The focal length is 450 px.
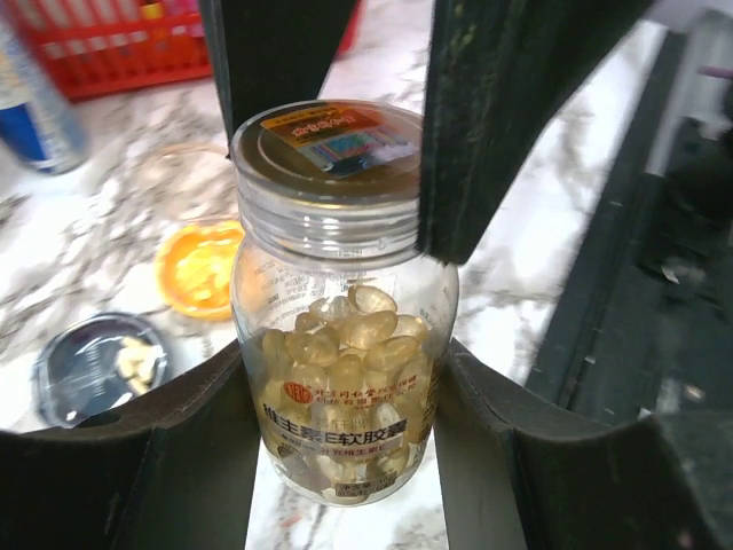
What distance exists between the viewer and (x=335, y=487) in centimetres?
11.0

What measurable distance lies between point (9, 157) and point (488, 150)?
408 millimetres

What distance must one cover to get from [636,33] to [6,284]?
0.65 m

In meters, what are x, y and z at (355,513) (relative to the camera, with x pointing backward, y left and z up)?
(-0.263, 0.008, -0.137)

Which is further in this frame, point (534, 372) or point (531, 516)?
point (534, 372)

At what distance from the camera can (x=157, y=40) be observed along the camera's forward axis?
34.1 centimetres

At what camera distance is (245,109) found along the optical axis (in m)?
0.08

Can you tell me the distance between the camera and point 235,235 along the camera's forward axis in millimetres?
319

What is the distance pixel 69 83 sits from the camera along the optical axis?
1.135 feet

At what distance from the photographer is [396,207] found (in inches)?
2.77

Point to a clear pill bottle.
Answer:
(341,379)

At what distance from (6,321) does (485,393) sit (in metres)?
0.32

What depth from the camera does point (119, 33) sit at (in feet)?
1.06

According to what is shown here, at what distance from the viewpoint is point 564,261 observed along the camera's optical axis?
35.9 centimetres

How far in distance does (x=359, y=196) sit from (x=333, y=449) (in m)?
0.06

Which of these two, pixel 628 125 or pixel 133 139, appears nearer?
pixel 133 139

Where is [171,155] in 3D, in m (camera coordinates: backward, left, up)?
(-0.357, 0.159, 0.100)

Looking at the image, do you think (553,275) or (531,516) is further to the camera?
(553,275)
